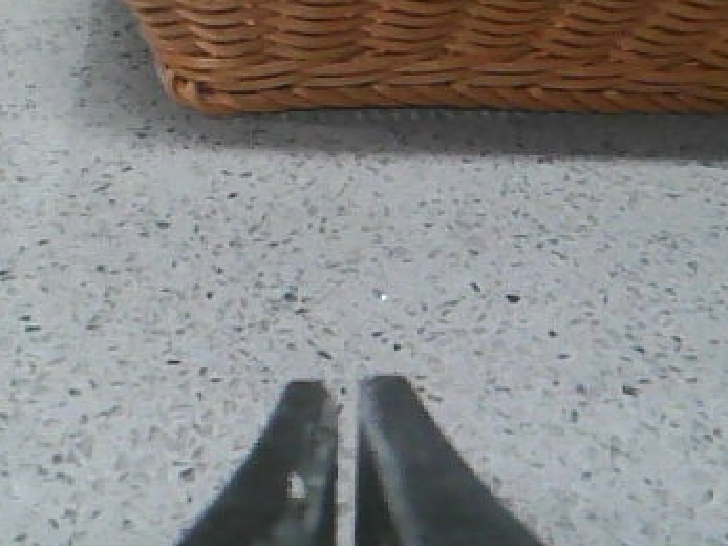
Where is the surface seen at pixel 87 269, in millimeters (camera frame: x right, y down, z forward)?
(-54, -1, 202)

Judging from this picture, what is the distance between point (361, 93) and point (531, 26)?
0.045m

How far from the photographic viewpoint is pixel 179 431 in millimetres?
174

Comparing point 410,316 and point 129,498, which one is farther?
point 410,316

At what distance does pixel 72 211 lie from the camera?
8.50 inches

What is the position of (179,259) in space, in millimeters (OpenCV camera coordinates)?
(-37, -3, 208)

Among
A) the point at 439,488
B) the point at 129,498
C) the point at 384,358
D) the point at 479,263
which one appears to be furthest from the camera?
the point at 479,263

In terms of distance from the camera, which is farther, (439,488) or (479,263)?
(479,263)

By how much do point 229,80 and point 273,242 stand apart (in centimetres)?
4.8

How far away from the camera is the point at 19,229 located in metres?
0.209

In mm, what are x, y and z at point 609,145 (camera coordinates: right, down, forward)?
(62, -32, 260)

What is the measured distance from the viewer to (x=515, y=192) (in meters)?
0.239

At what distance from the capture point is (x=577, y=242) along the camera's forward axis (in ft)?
0.743

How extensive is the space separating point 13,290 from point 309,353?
5.8 centimetres

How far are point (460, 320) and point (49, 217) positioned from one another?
0.287 feet

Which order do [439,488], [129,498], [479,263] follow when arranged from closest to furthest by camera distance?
[439,488] < [129,498] < [479,263]

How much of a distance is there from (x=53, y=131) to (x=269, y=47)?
55 mm

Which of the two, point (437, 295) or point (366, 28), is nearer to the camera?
point (437, 295)

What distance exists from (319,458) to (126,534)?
7.6 cm

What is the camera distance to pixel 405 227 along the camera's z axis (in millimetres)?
224

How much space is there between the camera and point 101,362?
0.184 m

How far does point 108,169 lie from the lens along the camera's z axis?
0.229 m

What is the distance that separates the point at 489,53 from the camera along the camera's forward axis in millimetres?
243
